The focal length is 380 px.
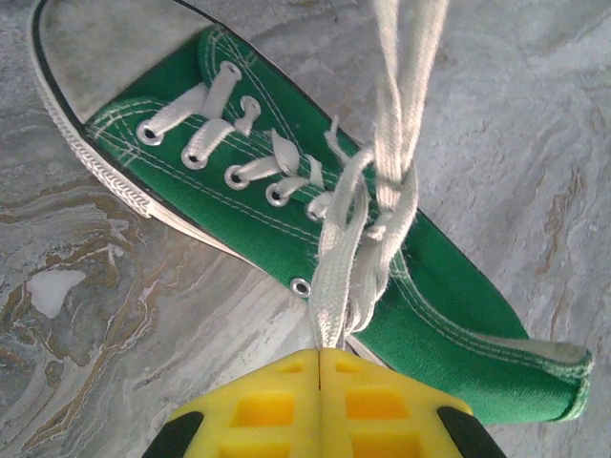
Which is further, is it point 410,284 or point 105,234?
point 105,234

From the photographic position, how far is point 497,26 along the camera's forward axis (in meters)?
0.243

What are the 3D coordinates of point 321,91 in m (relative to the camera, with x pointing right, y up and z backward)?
(0.006, 0.075, -0.203)

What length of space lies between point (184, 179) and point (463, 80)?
0.181m

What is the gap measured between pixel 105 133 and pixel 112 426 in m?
0.116

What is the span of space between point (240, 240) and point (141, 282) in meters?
0.056

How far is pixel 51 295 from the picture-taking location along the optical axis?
0.509 feet

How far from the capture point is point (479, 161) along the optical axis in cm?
21.7

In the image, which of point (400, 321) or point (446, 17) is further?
point (446, 17)

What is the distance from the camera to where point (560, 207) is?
223 mm

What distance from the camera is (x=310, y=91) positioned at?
0.663 ft

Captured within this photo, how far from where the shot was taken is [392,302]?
0.458ft

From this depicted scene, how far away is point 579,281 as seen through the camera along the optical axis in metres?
0.215

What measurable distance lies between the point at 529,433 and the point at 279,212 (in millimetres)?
171

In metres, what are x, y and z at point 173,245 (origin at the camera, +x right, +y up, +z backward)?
(-0.062, -0.007, -0.170)

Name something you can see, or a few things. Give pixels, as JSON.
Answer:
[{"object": "white laces", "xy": [329, 286]}]

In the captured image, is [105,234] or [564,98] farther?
[564,98]

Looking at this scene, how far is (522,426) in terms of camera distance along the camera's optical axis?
0.188 meters
